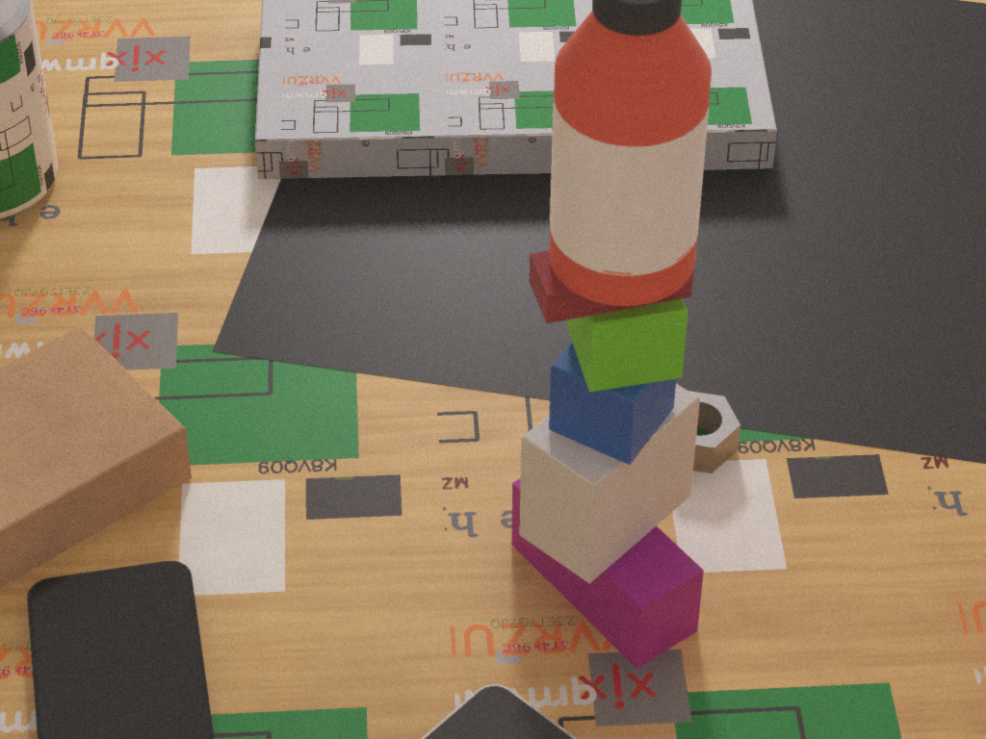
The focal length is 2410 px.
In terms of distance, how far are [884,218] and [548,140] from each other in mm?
170

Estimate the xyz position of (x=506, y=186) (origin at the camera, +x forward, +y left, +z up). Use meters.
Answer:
(1.200, -0.007, 0.091)

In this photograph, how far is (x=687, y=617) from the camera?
3.244ft

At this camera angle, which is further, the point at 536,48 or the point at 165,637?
the point at 536,48

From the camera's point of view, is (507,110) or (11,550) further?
(507,110)

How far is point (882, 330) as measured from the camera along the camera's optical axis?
1128 mm

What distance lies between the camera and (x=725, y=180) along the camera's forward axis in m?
1.203

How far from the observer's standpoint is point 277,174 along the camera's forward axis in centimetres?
120.0

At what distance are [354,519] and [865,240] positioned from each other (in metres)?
0.301

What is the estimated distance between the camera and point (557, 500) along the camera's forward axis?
0.951 metres

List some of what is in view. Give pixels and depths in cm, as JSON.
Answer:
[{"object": "box", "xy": [464, 86], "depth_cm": 121.4}]

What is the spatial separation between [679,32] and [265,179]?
43.2 cm

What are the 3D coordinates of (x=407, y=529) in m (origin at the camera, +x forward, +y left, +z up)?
(1.040, 0.037, -0.069)

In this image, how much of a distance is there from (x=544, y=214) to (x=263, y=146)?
0.467ft

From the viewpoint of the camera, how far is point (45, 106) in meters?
1.167

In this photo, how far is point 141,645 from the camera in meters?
0.985

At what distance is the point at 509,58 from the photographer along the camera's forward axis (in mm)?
1230

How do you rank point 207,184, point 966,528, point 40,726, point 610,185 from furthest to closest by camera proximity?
point 207,184 > point 966,528 > point 40,726 > point 610,185
